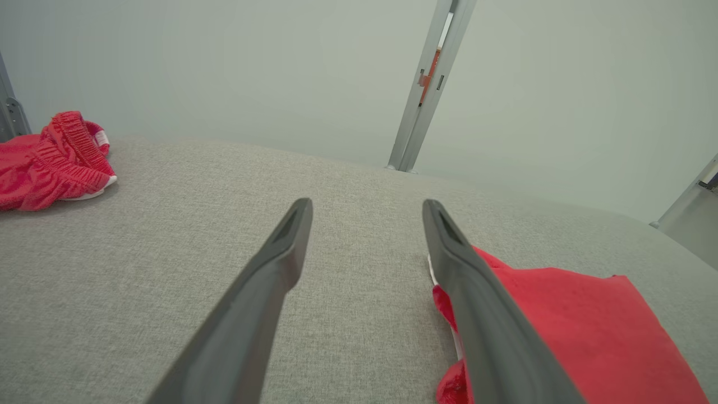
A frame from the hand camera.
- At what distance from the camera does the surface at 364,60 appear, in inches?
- 25.0 inches
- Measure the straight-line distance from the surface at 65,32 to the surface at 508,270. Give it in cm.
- 95.6 centimetres
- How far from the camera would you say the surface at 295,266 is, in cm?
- 8.4 centimetres
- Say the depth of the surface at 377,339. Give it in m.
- 0.199 metres
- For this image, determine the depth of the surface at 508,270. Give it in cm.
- 22.7 centimetres
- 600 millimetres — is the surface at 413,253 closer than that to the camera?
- yes
